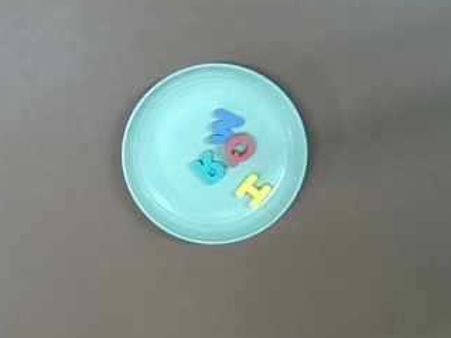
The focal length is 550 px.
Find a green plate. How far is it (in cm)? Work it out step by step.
Location: (164, 180)
Edge pixels: (122, 154), (307, 154)
Size in pixels = 307 − 122 = 185 px
True size ≈ 20.1 cm
Distance = focal length × true size / size in pixels = 550 × 20.1 / 185 = 59.8 cm
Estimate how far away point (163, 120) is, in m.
0.609
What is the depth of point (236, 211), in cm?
62.3
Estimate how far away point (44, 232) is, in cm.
65.0
